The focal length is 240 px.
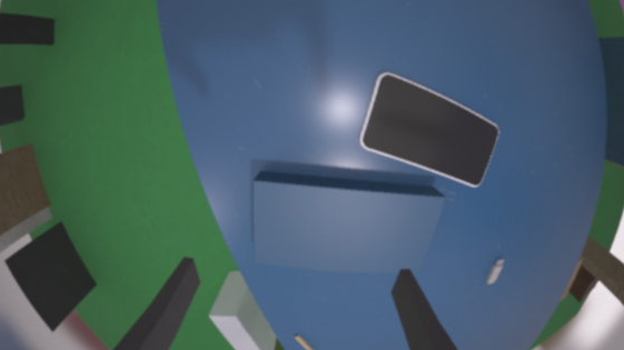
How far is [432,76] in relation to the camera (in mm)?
193

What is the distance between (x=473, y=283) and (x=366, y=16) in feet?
1.235

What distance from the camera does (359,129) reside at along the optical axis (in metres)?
0.211

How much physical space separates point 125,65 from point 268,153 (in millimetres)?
1434

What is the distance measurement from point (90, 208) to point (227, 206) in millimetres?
1974

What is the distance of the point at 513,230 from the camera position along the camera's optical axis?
24.3 cm

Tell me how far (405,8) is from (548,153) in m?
0.275

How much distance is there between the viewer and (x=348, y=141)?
0.704 feet

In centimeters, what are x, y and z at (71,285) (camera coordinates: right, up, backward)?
(-234.0, -108.7, -123.7)

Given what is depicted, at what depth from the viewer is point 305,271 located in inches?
10.26

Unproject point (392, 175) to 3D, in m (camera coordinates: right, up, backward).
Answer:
(0.079, 0.000, -0.223)

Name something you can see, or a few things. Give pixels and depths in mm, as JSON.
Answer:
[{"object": "plug", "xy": [494, 271], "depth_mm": 253}, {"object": "phone", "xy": [427, 130], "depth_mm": 201}, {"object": "box", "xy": [343, 222], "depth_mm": 206}]

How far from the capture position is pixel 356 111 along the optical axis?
0.206 metres

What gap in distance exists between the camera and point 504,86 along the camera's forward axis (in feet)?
0.620

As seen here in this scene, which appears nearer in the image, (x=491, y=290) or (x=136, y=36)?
(x=491, y=290)

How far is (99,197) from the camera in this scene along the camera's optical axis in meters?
1.230

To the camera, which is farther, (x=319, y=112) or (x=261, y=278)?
(x=261, y=278)
